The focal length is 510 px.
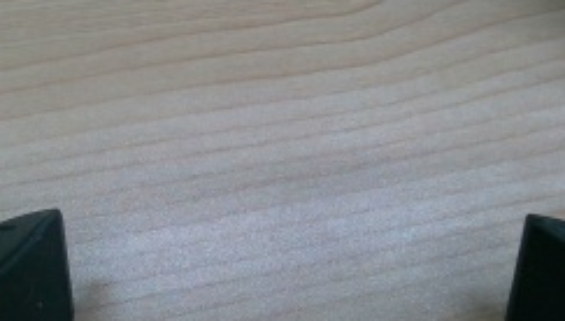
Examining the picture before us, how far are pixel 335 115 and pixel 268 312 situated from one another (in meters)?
0.053

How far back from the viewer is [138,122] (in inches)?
4.90

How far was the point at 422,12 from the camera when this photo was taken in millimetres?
151

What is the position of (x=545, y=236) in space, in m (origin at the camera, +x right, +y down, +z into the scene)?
(0.043, 0.013, 0.086)

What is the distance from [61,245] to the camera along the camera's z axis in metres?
0.081

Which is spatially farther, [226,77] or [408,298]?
[226,77]

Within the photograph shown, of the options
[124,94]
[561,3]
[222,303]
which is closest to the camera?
[222,303]

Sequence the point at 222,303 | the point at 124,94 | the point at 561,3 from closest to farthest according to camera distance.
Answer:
1. the point at 222,303
2. the point at 124,94
3. the point at 561,3

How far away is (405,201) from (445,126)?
24 millimetres

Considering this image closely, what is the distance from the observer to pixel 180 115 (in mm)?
127

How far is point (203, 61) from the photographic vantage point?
13.6 cm

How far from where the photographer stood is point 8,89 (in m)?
0.127

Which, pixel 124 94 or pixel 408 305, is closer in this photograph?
pixel 408 305

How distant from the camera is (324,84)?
135 mm

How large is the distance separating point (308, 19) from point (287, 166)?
48mm

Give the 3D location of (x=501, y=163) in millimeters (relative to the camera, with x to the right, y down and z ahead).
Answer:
(52, 1, 126)

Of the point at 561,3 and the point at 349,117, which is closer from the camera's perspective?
the point at 349,117

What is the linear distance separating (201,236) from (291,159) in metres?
0.029

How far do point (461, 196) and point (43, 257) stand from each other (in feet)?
0.300

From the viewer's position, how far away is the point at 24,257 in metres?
0.069

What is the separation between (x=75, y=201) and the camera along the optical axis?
112mm

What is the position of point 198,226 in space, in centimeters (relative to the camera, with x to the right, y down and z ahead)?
(-1.9, 1.5, 11.1)

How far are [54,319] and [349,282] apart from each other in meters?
0.059
